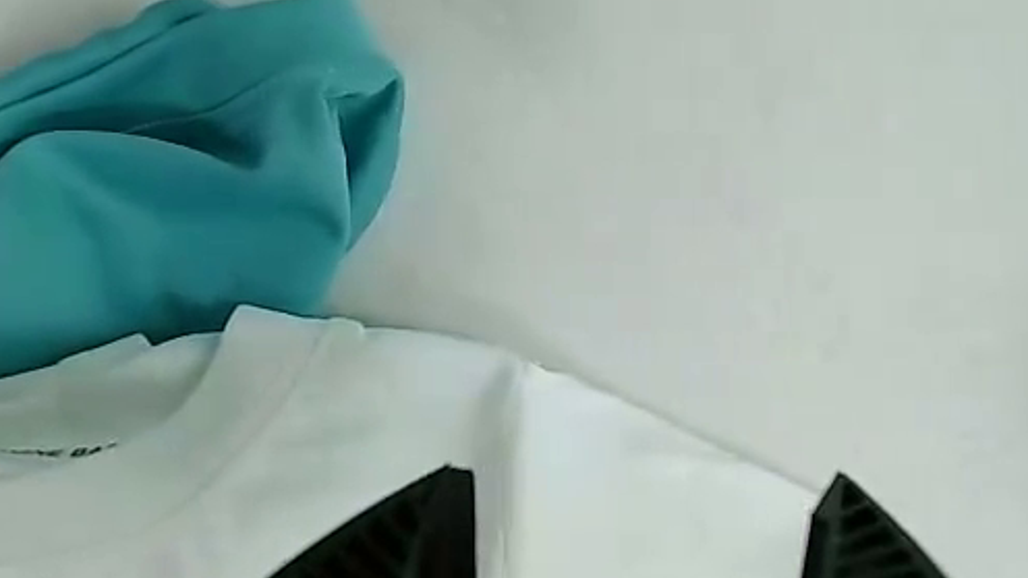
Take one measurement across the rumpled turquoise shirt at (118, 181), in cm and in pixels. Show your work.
True span ≈ 6.7 cm
Opposite edges: (89, 39), (152, 341)
Span in pixels = sqrt((152 - 89)^2 + (341 - 39)^2) = 309 px
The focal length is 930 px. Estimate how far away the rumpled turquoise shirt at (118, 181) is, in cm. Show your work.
Depth = focal length * true span / span in pixels = 930 * 6.7 / 309 = 20.2 cm
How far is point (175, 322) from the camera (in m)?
0.219
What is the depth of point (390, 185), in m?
0.239
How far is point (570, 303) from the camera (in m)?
0.238
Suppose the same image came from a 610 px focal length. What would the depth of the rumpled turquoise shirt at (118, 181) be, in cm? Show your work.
Depth = focal length * true span / span in pixels = 610 * 6.7 / 309 = 13.2 cm
